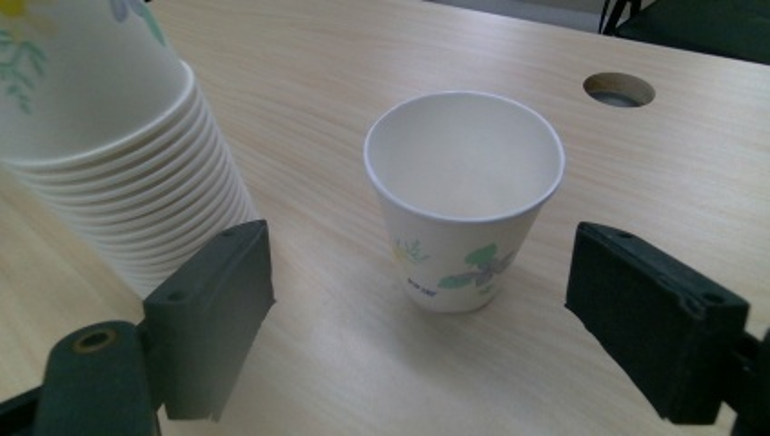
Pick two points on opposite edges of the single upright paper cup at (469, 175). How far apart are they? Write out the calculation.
Real size ≈ 8.3 cm
Edges: (443, 93), (502, 276)
Apparent size = sqrt((502 - 443)^2 + (276 - 93)^2) = 192 px
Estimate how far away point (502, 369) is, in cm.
16.9
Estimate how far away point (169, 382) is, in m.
0.065
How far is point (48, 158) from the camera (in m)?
0.123
